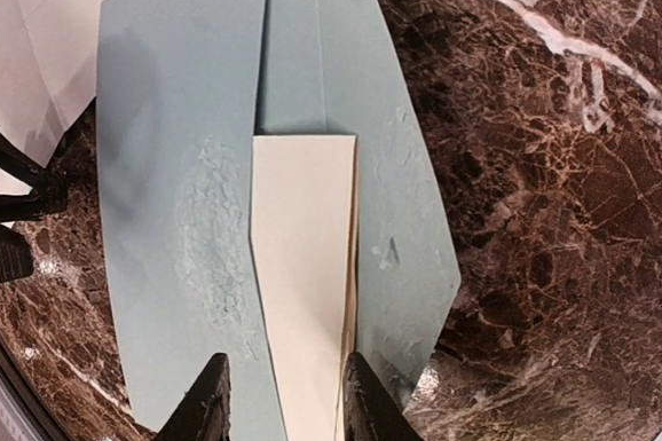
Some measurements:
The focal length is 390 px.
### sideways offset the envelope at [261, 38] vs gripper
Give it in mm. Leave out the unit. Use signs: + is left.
9

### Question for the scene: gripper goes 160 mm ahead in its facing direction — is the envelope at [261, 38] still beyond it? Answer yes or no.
no

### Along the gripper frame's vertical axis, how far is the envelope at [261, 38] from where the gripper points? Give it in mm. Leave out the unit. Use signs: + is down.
-72

